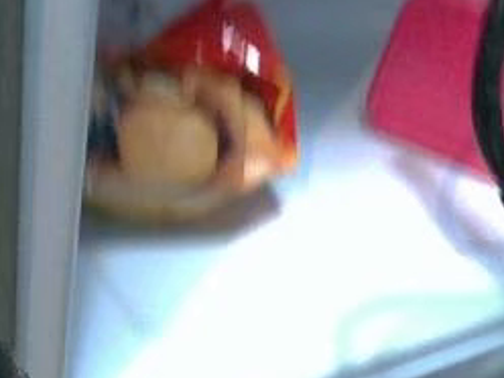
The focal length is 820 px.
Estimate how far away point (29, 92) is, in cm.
12.4
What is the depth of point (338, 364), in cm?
25.1
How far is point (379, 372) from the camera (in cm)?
25.7
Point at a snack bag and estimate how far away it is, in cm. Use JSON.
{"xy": [194, 110], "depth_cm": 24.6}
